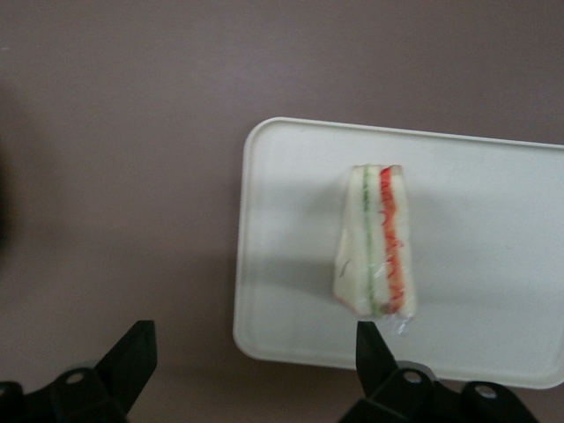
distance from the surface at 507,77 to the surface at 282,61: 21 cm.
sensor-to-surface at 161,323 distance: 39 cm.
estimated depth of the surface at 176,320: 39 cm.
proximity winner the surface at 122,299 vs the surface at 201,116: The surface at 201,116.
